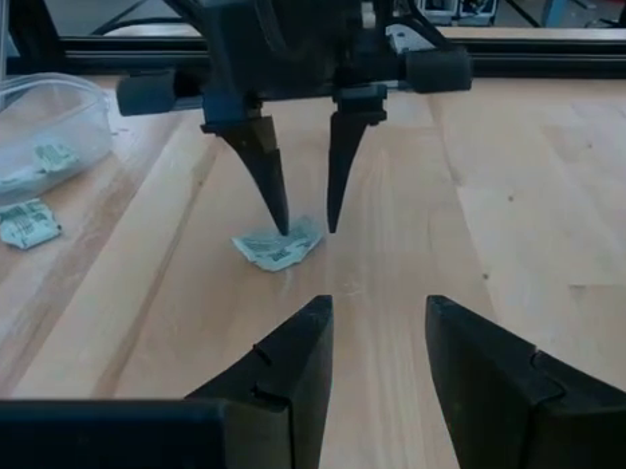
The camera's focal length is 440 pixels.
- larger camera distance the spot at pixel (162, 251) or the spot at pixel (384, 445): The spot at pixel (162, 251).
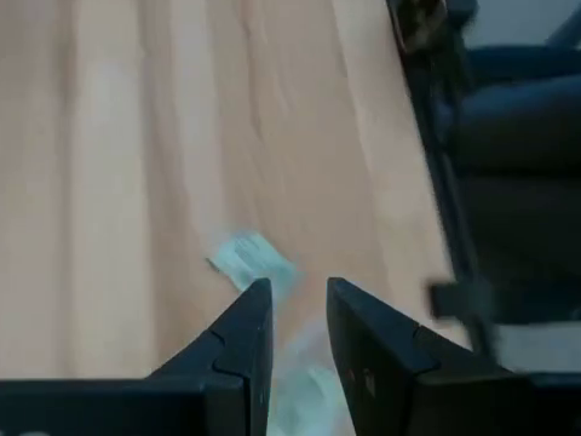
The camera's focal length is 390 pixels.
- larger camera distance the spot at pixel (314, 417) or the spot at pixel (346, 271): The spot at pixel (346, 271).
